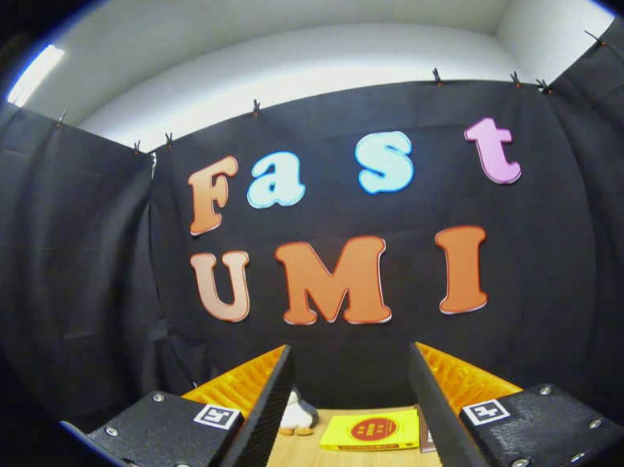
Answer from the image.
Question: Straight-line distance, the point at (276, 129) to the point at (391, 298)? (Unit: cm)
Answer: 85.0 cm.

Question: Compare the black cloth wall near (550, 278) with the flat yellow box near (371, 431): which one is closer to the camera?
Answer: The flat yellow box.

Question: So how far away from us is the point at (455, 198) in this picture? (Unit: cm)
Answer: 71.9 cm.

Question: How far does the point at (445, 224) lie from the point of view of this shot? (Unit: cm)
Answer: 72.3 cm.

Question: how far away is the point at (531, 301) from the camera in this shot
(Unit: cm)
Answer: 58.7 cm.

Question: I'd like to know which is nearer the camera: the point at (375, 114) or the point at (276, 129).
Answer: The point at (375, 114).

